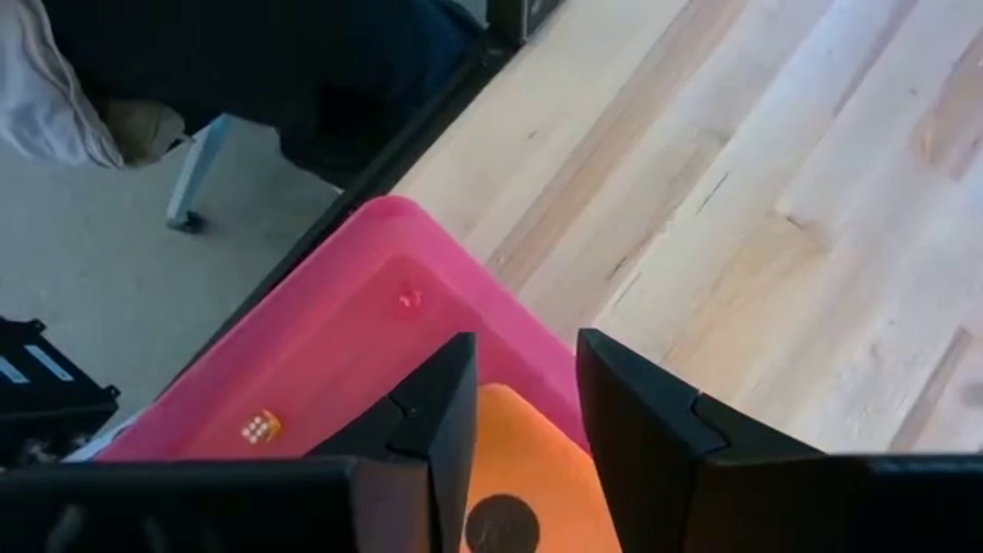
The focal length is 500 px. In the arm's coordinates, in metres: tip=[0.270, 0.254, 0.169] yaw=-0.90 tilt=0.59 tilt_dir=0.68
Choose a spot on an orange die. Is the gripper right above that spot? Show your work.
Orange die: at (515, 476)
Spot straight below the gripper: (511, 378)
Offset right in the image ≈ -0.005 m
Offset up in the image ≈ -0.027 m
Image right, in the arm's axes = (cos(yaw), sin(yaw)) = (cos(-0.90), sin(-0.90)) = (0.622, -0.783)
Image up, in the arm's axes = (-sin(yaw), cos(yaw)) = (0.783, 0.622)
Move = offset right × image right + offset up × image up = -0.005 × (0.622, -0.783) + (-0.027) × (0.783, 0.622) = (-0.024, -0.013) m
Goal = tip + move = (0.270, 0.254) + (-0.024, -0.013) = (0.246, 0.241) m
Length of the move = √((-0.024)² + (-0.013)²) = 0.027 m
Lined up (within 0.02 m)? 0.027 ≥ 0.02, so no
